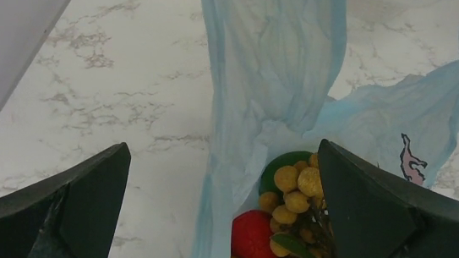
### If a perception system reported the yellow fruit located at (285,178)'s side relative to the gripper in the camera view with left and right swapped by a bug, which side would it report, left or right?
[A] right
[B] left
[B]

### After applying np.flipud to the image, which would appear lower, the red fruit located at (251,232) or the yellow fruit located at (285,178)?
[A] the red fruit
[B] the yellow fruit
[B]

